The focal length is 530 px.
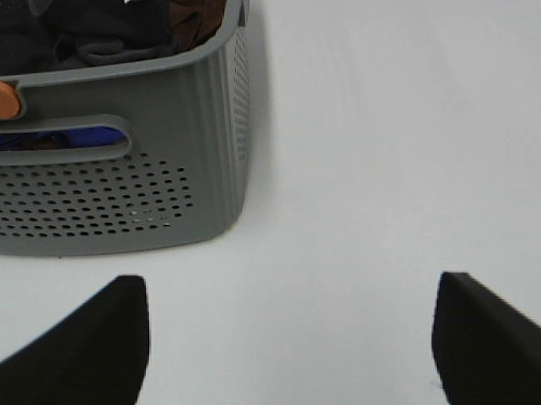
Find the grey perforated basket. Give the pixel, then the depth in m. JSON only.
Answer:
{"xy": [111, 197], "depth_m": 0.384}

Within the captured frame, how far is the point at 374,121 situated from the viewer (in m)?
0.536

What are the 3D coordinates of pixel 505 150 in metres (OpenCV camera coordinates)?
(0.226, -0.050, 0.504)

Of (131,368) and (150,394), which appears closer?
(131,368)

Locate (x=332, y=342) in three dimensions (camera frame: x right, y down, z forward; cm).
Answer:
(4.5, 10.1, 39.1)

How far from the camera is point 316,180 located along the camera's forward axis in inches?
19.24

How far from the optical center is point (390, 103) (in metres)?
0.553

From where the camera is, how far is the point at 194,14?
578 millimetres

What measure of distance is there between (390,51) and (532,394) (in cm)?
57.8

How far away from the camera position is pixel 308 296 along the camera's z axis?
41.5 centimetres

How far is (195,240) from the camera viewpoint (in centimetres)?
44.2

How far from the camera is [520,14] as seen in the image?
0.651m

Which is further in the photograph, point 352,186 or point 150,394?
point 352,186

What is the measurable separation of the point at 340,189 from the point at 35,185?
0.251m

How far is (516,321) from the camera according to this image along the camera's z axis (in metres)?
0.094

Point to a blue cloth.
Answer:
(78,136)

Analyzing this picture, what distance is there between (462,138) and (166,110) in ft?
1.048

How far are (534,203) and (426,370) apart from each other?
19.1 centimetres

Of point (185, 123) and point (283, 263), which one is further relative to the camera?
point (283, 263)
